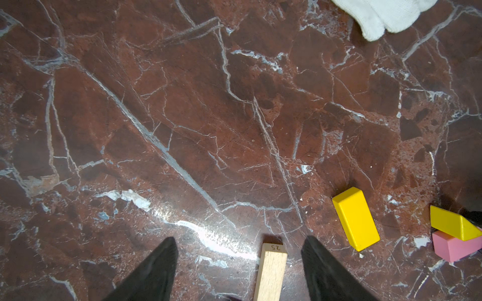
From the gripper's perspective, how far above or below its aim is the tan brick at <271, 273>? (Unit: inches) down by 4 inches
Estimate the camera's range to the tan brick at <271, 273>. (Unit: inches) about 7 inches
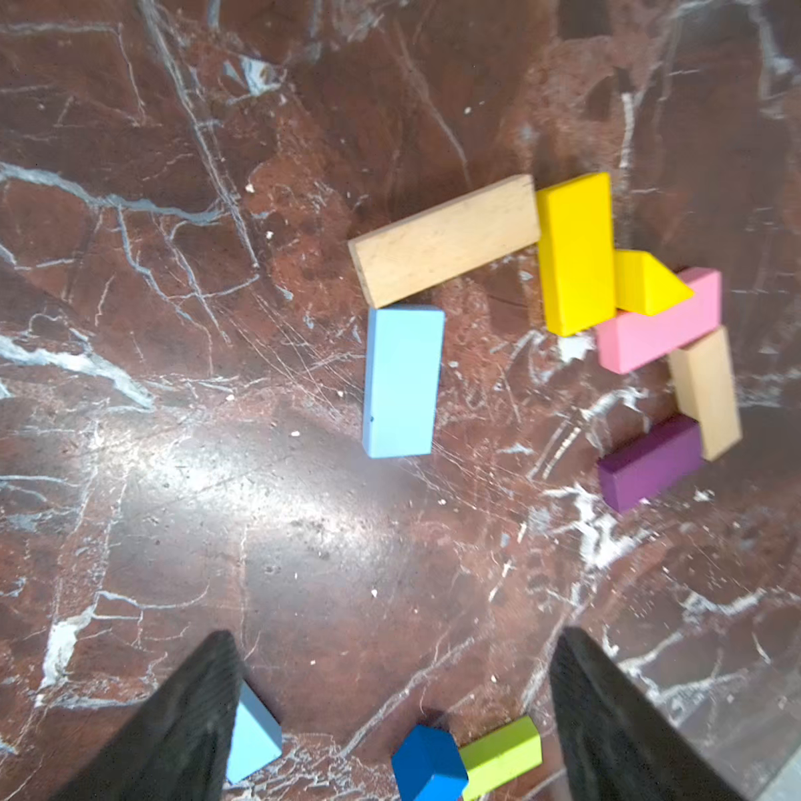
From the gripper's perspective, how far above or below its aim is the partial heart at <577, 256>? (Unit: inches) up by 2 inches
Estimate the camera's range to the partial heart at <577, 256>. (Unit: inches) about 8 inches
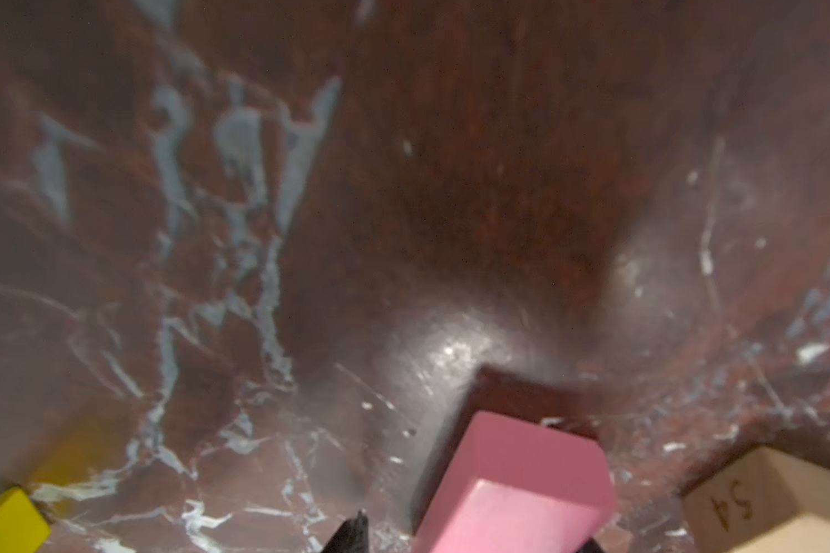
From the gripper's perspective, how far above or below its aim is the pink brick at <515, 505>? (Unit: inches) up by 1 inch
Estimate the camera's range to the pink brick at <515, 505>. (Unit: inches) about 3 inches
